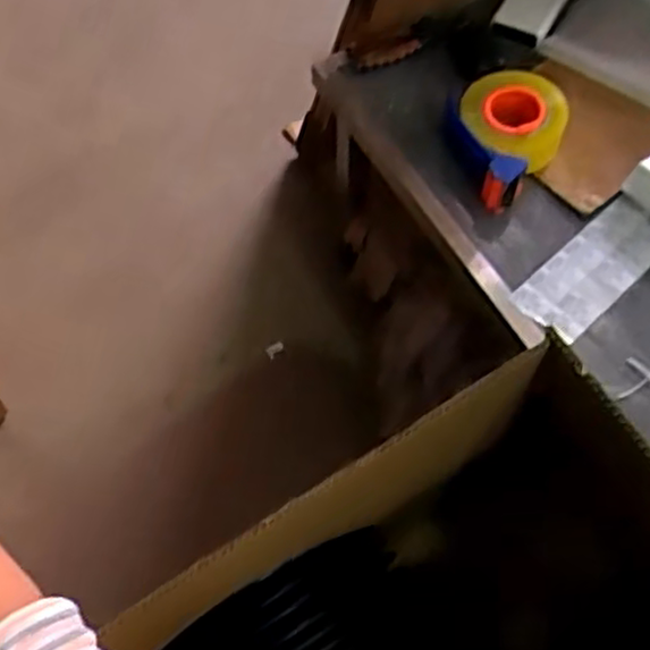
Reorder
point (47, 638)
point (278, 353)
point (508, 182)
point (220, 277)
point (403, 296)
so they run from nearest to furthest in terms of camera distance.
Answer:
1. point (47, 638)
2. point (508, 182)
3. point (403, 296)
4. point (278, 353)
5. point (220, 277)

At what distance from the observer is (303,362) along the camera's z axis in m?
1.330

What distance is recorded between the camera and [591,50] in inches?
38.73

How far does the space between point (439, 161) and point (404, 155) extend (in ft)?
0.174

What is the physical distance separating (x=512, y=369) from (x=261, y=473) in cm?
73.4

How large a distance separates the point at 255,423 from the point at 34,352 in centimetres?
55.1

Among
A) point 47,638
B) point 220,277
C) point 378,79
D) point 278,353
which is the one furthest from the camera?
point 220,277

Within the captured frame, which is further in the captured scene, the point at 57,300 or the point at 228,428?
the point at 57,300

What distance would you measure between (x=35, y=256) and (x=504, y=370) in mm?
1278

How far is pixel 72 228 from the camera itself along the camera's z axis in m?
1.680

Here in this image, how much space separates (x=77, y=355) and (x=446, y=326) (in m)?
0.824

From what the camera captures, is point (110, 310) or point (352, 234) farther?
point (110, 310)

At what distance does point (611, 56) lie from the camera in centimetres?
97.8

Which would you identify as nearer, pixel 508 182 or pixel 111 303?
pixel 508 182

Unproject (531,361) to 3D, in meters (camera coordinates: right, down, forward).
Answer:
(0.168, 0.030, 0.663)

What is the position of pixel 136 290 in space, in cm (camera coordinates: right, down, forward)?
(-38.4, -6.9, 166.3)

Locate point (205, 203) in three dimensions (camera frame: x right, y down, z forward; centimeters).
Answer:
(-24.0, -24.4, 164.5)

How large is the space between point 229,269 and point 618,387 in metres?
0.935

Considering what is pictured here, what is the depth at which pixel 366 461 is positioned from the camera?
2.150ft

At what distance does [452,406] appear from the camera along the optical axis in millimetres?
651

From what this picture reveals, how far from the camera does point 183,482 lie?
135.9 cm

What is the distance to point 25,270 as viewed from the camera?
1.671 meters

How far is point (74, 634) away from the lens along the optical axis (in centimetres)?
33.4
